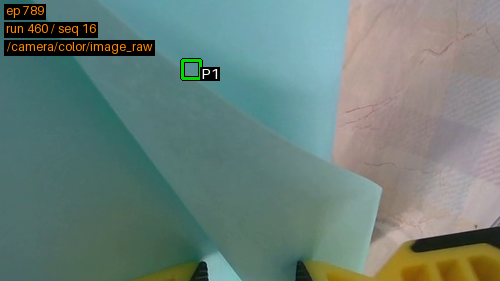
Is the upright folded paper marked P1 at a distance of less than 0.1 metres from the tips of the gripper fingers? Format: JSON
{"estimate": true}
